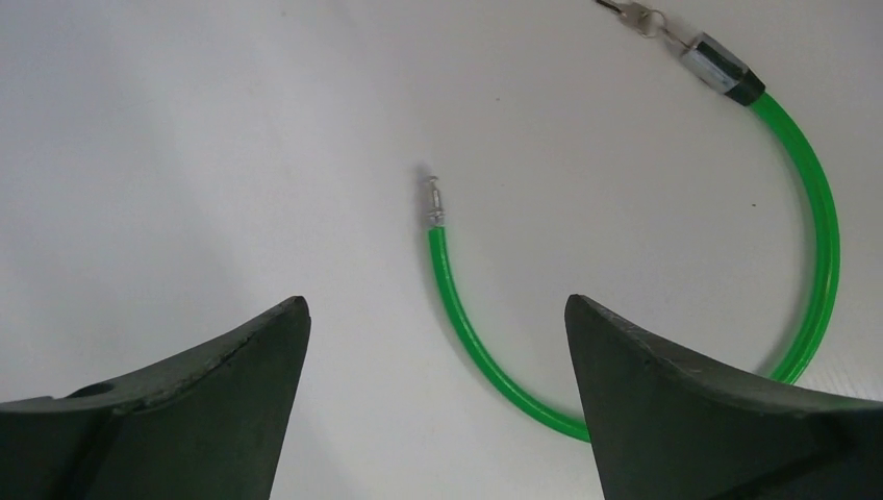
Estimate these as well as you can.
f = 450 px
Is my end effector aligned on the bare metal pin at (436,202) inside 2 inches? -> no
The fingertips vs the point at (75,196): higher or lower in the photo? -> lower
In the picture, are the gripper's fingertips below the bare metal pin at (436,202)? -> yes
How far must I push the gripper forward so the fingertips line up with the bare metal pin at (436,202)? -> about 5.2 inches
